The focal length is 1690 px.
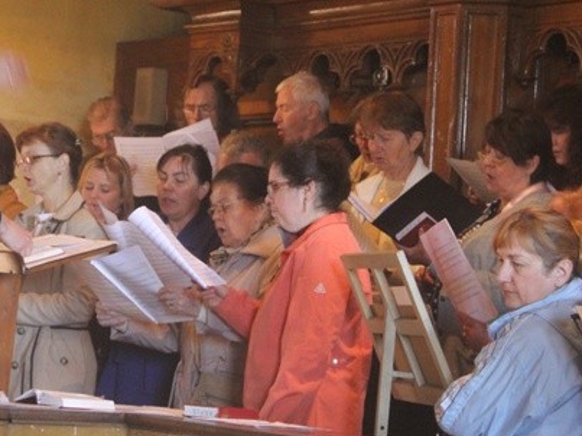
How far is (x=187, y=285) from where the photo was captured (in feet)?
17.3

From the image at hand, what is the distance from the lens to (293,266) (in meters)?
4.93

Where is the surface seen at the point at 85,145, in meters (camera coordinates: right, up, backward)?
(-1.15, 0.41, -9.47)

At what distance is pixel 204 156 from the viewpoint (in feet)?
20.8

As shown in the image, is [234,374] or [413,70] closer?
[234,374]

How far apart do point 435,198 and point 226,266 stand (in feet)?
2.42

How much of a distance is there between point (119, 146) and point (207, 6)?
4.89 ft

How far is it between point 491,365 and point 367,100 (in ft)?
8.50

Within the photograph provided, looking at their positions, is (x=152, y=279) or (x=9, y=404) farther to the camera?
(x=152, y=279)

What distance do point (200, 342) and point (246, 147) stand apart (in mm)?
1295

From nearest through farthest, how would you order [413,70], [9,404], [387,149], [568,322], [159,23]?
[9,404]
[568,322]
[387,149]
[413,70]
[159,23]

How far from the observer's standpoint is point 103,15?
31.6ft

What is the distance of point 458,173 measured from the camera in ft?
21.6

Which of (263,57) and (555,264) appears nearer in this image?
(555,264)

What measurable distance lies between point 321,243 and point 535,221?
89cm

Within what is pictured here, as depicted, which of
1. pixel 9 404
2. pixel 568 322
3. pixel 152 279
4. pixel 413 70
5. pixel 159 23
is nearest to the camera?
pixel 9 404

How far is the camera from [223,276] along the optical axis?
5660 millimetres

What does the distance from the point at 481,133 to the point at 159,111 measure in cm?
256

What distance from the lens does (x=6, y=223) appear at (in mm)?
4772

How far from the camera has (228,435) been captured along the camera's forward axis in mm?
3017

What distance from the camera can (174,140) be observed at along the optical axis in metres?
7.10

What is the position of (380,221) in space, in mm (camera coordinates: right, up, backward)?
(291, -12, -5509)

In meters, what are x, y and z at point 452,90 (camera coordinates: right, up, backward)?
(0.68, 0.53, -7.09)
